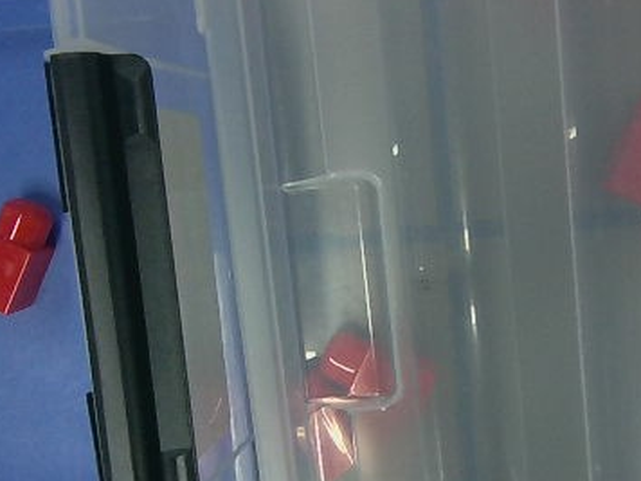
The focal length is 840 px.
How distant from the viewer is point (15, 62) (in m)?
0.49

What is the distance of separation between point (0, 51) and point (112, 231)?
22.7cm

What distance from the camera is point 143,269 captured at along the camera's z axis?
0.32 m

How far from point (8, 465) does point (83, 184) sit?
0.28 meters

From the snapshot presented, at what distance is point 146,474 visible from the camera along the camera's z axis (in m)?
0.31

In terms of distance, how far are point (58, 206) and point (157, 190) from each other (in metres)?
0.20

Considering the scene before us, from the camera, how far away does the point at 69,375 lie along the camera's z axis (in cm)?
50.4

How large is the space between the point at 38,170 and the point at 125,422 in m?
0.23

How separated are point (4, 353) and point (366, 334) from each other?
0.21 metres

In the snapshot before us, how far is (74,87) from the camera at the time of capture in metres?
0.31

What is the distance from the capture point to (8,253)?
47.7 centimetres

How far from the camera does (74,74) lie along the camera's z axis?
1.005 feet

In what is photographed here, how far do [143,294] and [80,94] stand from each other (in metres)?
0.07

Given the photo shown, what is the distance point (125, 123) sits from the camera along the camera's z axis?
1.027ft

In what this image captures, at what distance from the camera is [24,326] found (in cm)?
50.4

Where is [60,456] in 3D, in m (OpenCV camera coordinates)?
(-0.153, 0.128, 0.511)

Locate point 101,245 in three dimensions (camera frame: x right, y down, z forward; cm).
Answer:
(-7.7, 0.2, 30.8)

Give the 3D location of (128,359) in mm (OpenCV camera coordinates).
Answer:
(-69, 43, 311)
